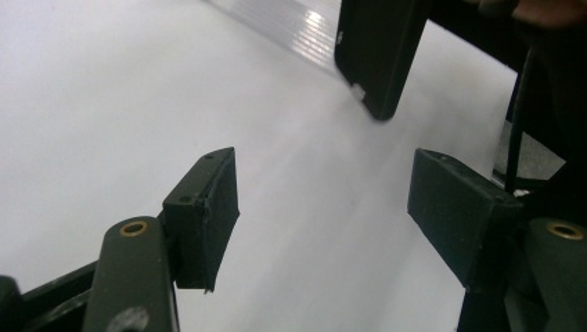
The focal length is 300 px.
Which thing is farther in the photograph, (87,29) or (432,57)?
(432,57)

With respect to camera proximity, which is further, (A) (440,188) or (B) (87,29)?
(B) (87,29)

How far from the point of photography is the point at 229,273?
0.202 metres

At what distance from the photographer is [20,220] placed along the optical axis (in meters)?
0.186

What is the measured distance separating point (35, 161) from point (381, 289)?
0.263 meters

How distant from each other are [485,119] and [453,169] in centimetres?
34.0

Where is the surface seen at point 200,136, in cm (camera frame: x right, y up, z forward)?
(-7.8, 2.5, 25.0)

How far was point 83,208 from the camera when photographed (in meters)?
0.199

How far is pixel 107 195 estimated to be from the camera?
207mm

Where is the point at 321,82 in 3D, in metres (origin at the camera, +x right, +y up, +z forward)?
(0.030, 0.090, 0.323)

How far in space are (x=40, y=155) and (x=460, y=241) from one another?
25.9 cm

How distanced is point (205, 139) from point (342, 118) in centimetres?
13.7

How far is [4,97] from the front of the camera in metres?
0.224

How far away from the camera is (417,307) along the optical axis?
0.225 metres

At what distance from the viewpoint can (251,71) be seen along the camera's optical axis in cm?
30.5

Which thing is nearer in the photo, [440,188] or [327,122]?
[440,188]

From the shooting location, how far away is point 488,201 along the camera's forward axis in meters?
0.073

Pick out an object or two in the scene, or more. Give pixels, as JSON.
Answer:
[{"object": "case", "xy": [377, 56]}]
